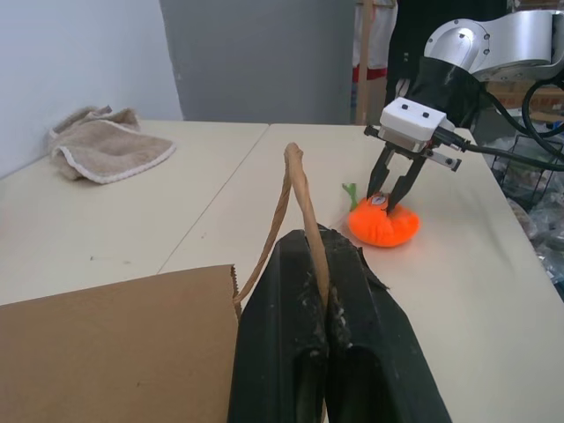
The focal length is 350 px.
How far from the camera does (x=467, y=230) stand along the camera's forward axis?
418 millimetres

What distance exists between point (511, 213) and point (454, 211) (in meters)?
0.07

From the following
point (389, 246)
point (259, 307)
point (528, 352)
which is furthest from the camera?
point (389, 246)

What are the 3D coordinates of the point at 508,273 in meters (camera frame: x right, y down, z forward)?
(0.233, 0.063, 0.361)

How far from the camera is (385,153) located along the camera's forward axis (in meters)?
0.39

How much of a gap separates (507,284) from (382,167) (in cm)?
17.3

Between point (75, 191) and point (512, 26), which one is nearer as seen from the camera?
point (512, 26)

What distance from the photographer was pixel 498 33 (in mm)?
314

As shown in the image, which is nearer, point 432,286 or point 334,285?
point 334,285

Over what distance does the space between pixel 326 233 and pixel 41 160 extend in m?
0.78

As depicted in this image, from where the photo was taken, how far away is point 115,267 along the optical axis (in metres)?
0.40

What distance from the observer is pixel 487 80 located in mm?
343

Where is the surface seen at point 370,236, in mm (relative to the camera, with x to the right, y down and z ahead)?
(95, 26, 381)

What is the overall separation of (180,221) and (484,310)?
36.8 cm

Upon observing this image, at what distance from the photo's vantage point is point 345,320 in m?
0.06

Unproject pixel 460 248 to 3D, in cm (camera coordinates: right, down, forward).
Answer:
(19.9, 4.0, 39.3)

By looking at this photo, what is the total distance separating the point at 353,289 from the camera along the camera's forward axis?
0.06 metres

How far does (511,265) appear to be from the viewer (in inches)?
14.58

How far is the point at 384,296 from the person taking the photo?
6.5cm

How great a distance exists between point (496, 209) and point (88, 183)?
62.3 cm

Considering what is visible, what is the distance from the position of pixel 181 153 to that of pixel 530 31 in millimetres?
557

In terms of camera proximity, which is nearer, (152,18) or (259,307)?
(259,307)

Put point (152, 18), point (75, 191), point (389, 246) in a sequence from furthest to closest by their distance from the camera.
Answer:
point (152, 18)
point (75, 191)
point (389, 246)
